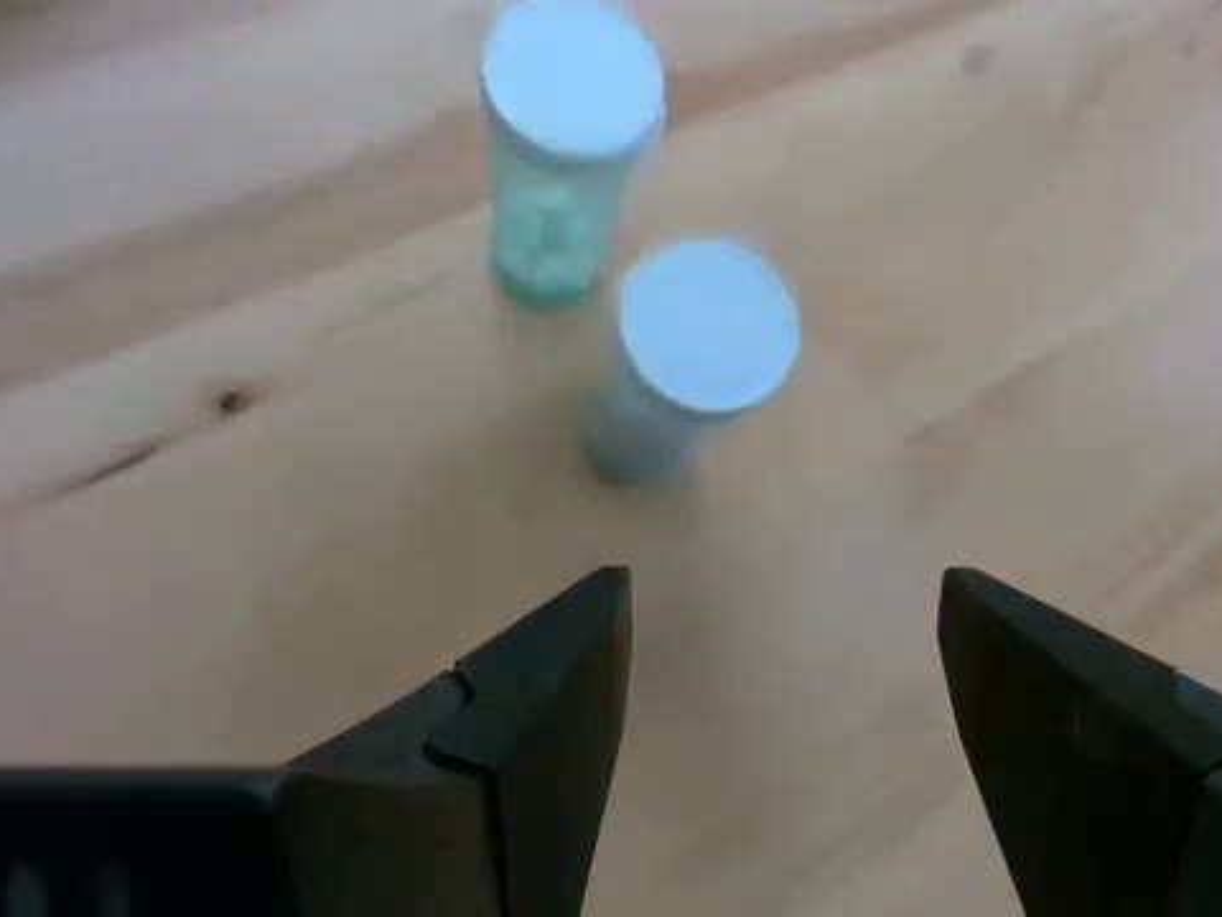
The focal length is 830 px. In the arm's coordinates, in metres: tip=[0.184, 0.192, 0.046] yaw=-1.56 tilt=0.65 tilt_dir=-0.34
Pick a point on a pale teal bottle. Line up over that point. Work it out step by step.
Pale teal bottle: pixel (571, 75)
Spot straight below the gripper: (701, 632)
Gap right in the picture ≈ -0.034 m
Gap up in the picture ≈ 0.075 m
Picture right, in the arm's axes = (cos(yaw), sin(yaw)) = (cos(-1.56), sin(-1.56)) = (0.011, -1.000)
Picture up, in the arm's axes = (-sin(yaw), cos(yaw)) = (1.000, 0.011)
Move = gap right × picture right + gap up × picture up = -0.034 × (0.011, -1.000) + 0.075 × (1.000, 0.011) = (0.075, 0.035) m
Target = tip + move = (0.184, 0.192) + (0.075, 0.035) = (0.259, 0.227) m
Length of the move = √(0.075² + 0.035²) = 0.083 m
Lined up to begin with (within 0.02 m)? 0.083 ≥ 0.02, so no
